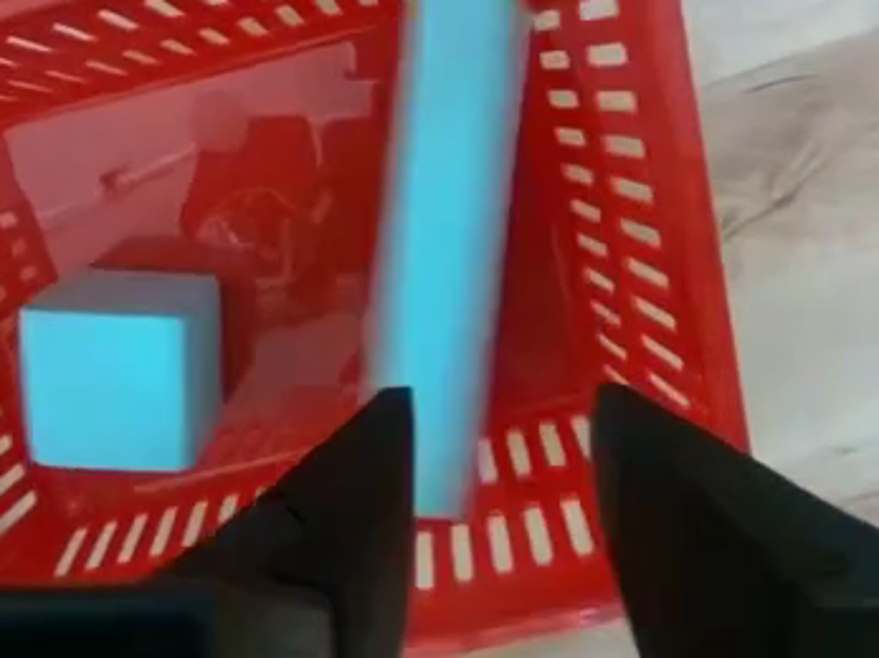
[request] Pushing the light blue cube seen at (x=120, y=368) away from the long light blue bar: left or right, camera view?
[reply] left
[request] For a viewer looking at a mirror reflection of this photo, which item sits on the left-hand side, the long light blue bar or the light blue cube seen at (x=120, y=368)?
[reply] the long light blue bar
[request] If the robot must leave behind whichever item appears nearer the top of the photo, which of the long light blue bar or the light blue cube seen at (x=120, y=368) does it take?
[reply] the light blue cube
